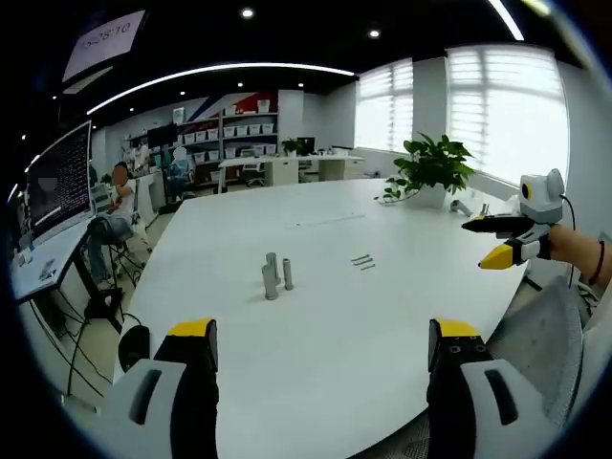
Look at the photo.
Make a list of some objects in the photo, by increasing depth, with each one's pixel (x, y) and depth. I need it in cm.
gray metal cylinder: [271, 290], 33.9 cm
white desk: [322, 297], 35.5 cm
gray metal cylinder: [287, 273], 36.5 cm
green potted plant: [431, 169], 77.9 cm
black computer monitor: [161, 137], 245.5 cm
white desk: [279, 170], 299.8 cm
white window blind: [384, 98], 311.3 cm
white storage bin: [213, 155], 423.6 cm
white storage bin: [263, 106], 426.6 cm
white storage bin: [253, 129], 442.1 cm

